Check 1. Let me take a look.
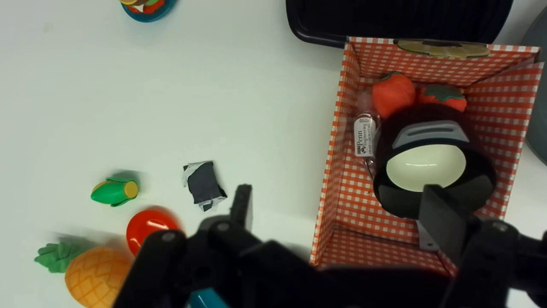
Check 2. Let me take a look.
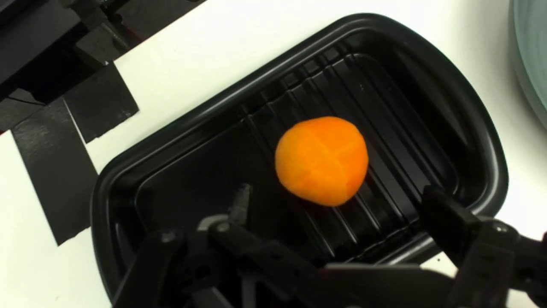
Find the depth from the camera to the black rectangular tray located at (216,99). 8.1 inches
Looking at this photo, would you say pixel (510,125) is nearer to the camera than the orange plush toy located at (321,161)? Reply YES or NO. NO
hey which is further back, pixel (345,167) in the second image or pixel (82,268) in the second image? pixel (82,268) in the second image
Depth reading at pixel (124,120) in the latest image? 9.6 inches
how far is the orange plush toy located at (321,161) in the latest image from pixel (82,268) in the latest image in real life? 7.6 inches
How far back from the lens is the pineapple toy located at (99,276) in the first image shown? 18.3 inches
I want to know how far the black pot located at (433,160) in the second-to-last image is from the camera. 12.2 inches
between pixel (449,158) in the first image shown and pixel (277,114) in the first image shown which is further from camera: pixel (277,114) in the first image shown
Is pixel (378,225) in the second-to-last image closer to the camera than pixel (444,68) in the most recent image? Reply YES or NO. NO
